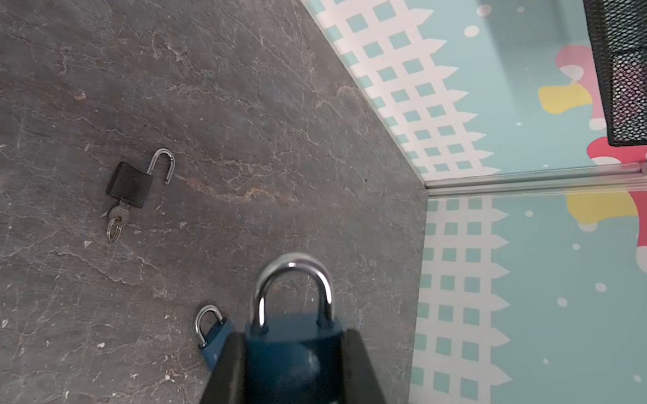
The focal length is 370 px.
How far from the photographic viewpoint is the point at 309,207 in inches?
20.72

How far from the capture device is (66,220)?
27.0 centimetres

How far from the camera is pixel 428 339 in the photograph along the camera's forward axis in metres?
0.828

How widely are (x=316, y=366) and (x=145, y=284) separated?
11.25 inches

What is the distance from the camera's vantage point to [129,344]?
31.2cm

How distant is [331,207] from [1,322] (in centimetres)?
41.0

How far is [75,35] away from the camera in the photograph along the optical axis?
0.271 meters

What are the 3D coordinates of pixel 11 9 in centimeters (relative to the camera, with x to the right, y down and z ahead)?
(-23.3, -13.3, 23.4)

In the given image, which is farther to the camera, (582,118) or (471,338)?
(471,338)

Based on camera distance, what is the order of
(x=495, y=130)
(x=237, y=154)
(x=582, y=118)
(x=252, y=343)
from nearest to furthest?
(x=252, y=343) → (x=237, y=154) → (x=582, y=118) → (x=495, y=130)

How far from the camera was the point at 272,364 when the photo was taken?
0.087m

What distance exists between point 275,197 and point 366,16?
0.336 m

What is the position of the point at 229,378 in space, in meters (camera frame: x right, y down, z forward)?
(-0.019, 0.032, 0.077)

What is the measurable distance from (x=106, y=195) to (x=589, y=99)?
739 mm

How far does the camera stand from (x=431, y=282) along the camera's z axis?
0.874 m

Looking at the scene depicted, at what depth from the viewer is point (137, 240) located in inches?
12.50

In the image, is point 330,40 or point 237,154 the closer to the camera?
point 237,154

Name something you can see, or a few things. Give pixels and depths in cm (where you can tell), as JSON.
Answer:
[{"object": "shackle", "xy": [293, 278]}, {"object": "smaller blue padlock", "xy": [212, 336], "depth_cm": 37.2}]
